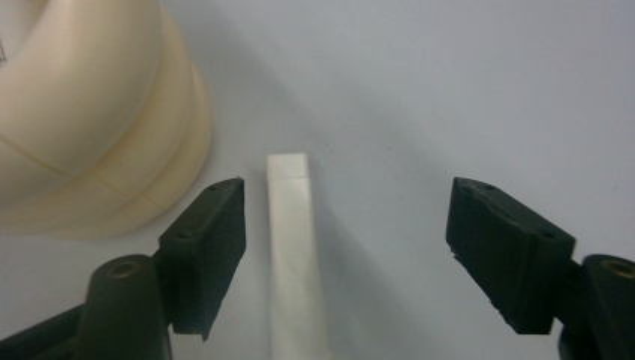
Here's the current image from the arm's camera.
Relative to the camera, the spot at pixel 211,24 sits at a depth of 17.9 cm.
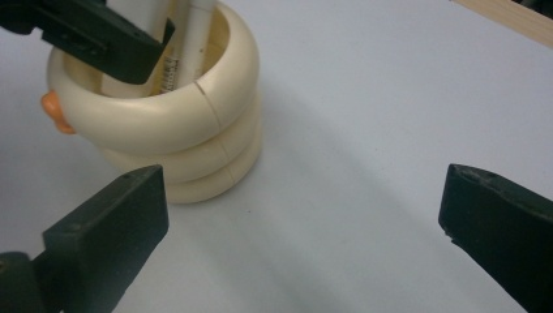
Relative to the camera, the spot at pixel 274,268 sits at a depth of 17.7 cm.
